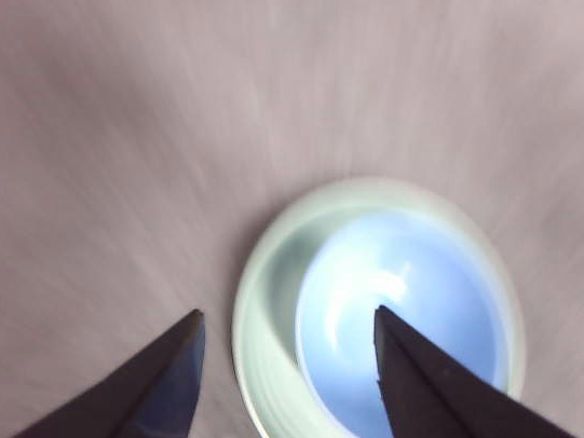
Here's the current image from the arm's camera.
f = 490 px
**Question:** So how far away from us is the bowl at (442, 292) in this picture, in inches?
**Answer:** 14.2

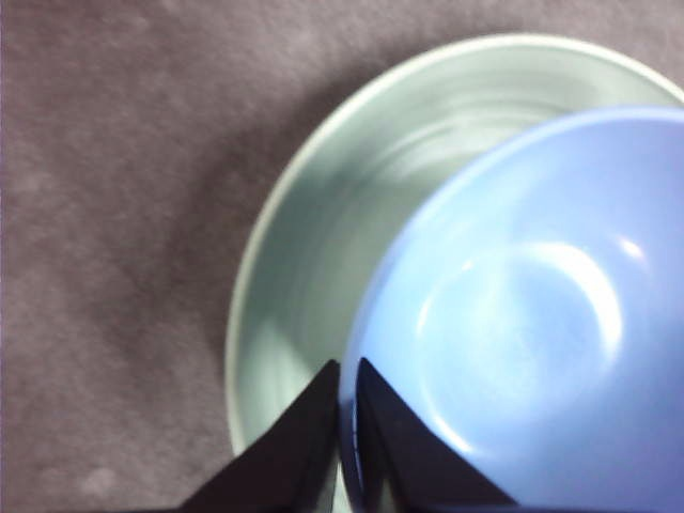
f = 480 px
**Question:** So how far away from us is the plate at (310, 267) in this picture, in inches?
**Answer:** 5.9

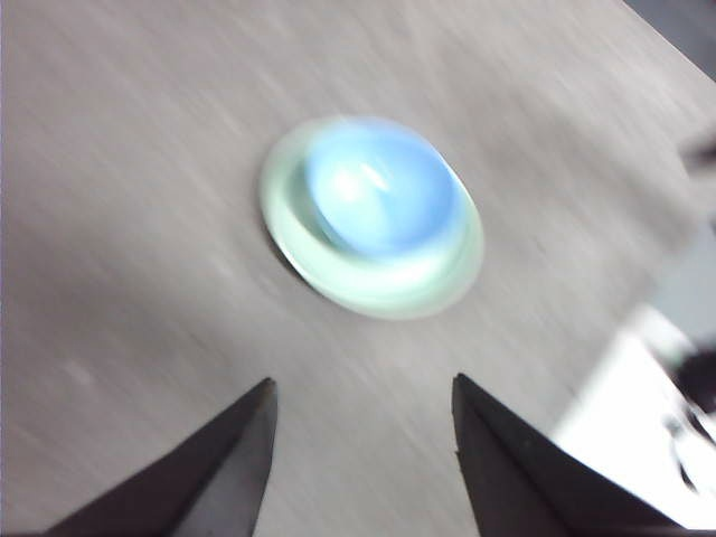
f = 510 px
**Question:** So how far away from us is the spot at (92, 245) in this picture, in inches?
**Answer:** 15.3

